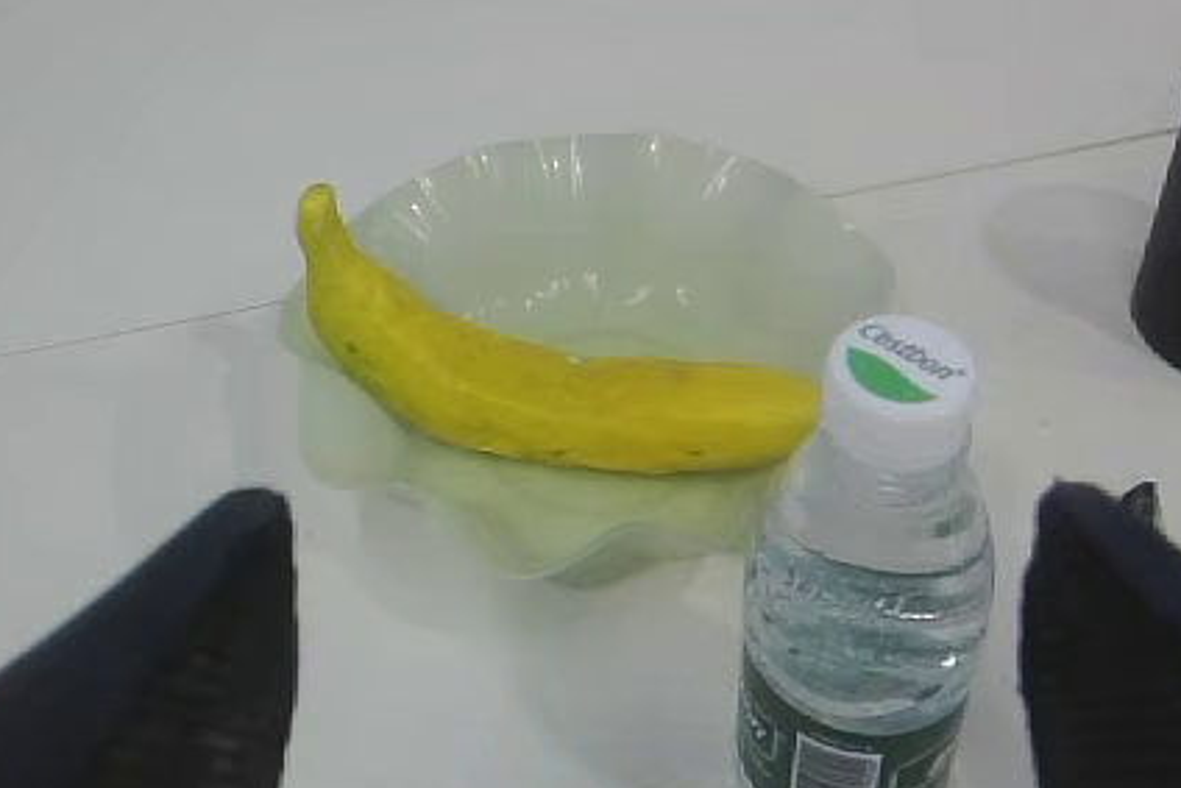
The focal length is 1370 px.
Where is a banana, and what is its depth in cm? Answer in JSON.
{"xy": [533, 391], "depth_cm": 48.0}
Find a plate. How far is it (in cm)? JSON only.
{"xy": [580, 213], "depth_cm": 55.8}
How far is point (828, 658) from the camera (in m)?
0.317
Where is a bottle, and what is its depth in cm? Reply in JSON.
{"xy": [862, 633], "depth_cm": 31.2}
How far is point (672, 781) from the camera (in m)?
0.403
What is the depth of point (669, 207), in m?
0.556
